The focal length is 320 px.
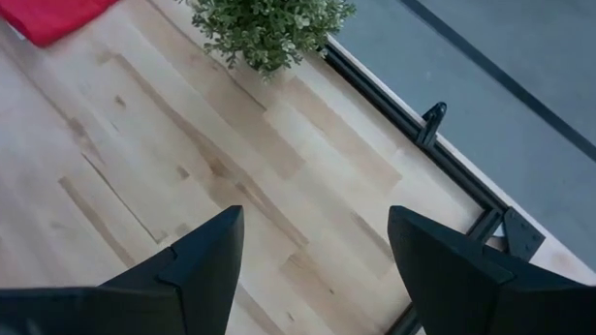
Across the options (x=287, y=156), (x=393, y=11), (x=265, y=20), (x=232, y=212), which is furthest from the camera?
(x=393, y=11)

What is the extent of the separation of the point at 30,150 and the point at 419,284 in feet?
1.702

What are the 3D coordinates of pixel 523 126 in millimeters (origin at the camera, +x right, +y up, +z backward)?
(1159, 211, -1616)

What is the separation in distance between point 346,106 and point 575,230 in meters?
1.615

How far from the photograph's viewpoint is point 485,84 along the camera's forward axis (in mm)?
1659

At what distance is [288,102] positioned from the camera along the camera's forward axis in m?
0.480

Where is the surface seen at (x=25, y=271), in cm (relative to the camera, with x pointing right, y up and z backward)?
(-33.0, -12.6, -37.4)

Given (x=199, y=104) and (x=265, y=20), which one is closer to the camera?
(x=265, y=20)

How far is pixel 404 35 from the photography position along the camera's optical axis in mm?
1681

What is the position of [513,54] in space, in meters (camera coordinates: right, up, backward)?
(1.189, 0.623, -1.737)

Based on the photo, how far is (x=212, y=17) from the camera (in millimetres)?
350

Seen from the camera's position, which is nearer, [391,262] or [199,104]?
[391,262]

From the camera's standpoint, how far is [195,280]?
6.2cm

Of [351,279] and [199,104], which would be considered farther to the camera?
[199,104]

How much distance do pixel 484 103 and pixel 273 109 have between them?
1.541m

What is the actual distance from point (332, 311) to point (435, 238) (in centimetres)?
36.1

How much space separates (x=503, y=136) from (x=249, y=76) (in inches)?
61.38

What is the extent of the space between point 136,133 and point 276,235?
0.245m

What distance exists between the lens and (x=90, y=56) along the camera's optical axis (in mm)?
468

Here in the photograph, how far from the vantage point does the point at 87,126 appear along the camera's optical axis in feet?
1.430

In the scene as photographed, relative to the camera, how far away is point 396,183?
1.512ft

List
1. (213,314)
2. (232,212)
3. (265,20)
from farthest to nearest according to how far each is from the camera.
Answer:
(265,20), (232,212), (213,314)

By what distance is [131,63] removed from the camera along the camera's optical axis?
47.1 cm
